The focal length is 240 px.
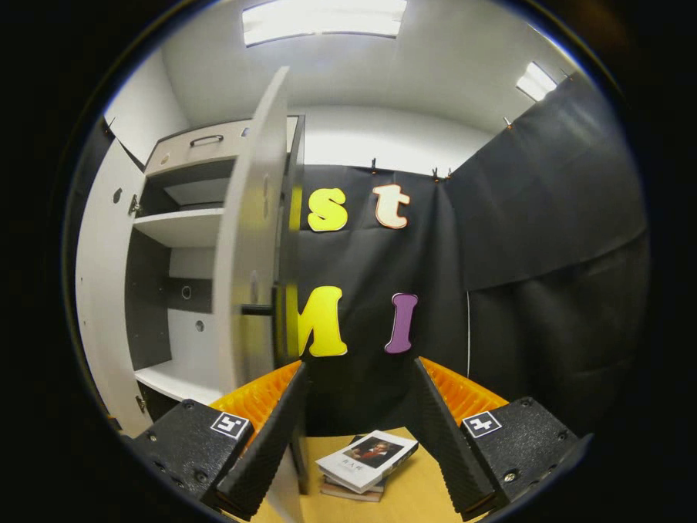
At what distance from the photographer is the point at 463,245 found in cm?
97.2

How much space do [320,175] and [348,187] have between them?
132mm

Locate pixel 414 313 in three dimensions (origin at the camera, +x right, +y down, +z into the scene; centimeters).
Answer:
(27.4, 24.2, 92.4)

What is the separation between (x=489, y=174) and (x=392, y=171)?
1.463ft

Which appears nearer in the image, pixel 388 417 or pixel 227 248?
pixel 227 248

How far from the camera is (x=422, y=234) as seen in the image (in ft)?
3.187

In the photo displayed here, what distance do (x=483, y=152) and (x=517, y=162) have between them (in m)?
0.210

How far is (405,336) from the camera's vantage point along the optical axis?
900 mm

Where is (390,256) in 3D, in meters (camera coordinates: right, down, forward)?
(0.167, -0.024, 0.926)

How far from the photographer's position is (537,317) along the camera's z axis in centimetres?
58.6

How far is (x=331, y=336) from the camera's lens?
829 millimetres

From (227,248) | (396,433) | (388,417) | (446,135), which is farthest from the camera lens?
(446,135)

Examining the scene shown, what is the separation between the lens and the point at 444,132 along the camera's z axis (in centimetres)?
113.5

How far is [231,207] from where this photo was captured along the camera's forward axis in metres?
0.164

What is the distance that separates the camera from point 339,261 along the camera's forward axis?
0.878 m

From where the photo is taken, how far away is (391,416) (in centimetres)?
82.6

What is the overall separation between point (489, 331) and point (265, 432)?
1.004m

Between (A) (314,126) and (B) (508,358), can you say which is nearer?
(B) (508,358)

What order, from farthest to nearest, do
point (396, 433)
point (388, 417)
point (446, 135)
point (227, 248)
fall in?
point (446, 135) > point (388, 417) > point (396, 433) > point (227, 248)

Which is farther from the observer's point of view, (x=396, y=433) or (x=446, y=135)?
(x=446, y=135)

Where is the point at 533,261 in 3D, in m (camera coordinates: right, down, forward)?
(0.639, -0.023, 0.610)

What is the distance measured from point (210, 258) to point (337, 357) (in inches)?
24.71

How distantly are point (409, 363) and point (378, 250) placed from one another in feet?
1.839
